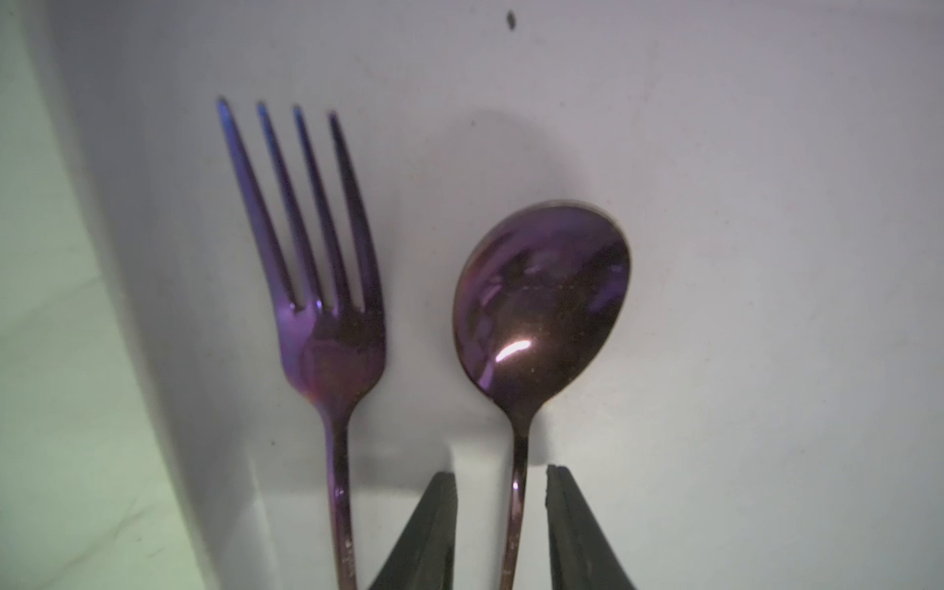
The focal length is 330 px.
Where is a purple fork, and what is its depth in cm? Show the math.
Pixel: (328, 332)
Opposite edges: (279, 345), (384, 319)
Size in the image = √((384 - 279)² + (345 - 319)²) = 108 px
Physical size ≈ 2.4 cm
Distance from the camera = focal length × physical size / size in the image = 330 × 2.4 / 108 = 7.3 cm
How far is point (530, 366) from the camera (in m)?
0.078
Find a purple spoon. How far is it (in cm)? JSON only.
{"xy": [541, 307], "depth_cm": 7.4}
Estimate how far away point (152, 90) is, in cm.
6.1
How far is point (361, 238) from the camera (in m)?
0.074
